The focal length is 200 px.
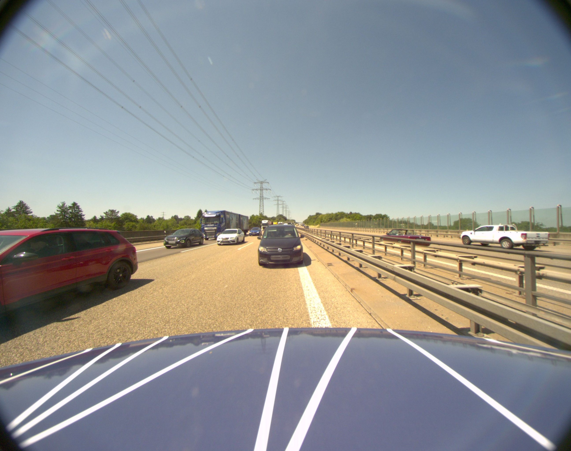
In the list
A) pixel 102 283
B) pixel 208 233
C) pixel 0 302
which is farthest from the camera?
pixel 208 233

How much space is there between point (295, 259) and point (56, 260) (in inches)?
240

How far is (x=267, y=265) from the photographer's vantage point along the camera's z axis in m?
7.20

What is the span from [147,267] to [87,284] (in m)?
4.94

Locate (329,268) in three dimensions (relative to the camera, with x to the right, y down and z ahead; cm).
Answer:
(154, 147, 721)

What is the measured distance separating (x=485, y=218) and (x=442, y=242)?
21682mm

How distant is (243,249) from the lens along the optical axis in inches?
592

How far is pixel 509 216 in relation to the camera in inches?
854

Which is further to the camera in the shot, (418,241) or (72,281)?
(418,241)

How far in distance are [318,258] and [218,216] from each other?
19.2 meters

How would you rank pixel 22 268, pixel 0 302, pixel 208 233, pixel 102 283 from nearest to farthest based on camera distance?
pixel 0 302 → pixel 22 268 → pixel 102 283 → pixel 208 233

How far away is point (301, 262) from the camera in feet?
25.9

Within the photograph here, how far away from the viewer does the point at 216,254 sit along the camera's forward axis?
12690mm

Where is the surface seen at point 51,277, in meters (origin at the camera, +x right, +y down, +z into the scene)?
(-4.38, 0.93, 3.73)

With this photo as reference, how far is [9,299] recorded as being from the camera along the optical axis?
321 centimetres

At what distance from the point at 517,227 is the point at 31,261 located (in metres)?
23.7

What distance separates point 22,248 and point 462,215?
3799 centimetres

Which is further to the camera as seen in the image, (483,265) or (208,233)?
(208,233)

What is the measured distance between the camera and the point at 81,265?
14.2ft

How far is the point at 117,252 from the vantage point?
5379 millimetres

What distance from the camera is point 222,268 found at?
827 centimetres

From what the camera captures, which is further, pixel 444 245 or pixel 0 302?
pixel 444 245

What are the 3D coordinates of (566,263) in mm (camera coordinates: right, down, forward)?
(12767, 1650, 9157)
